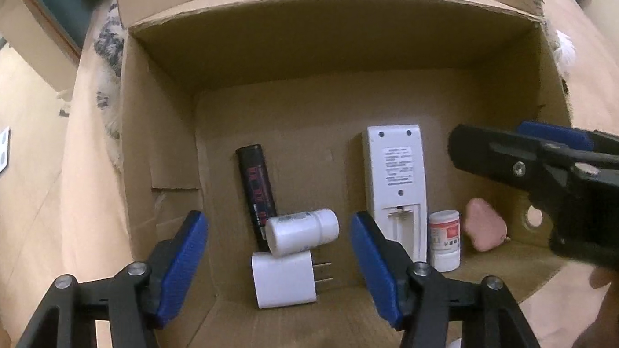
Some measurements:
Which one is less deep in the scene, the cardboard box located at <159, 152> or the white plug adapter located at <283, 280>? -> In this photo, of the cardboard box located at <159, 152> and the white plug adapter located at <283, 280>, the one closer to the camera is the cardboard box.
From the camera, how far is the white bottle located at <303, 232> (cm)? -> The white bottle located at <303, 232> appears at a camera distance of 17.4 centimeters.
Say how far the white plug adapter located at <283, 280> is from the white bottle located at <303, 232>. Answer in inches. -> Measured point to point, the white plug adapter located at <283, 280> and the white bottle located at <303, 232> are 1.5 inches apart.
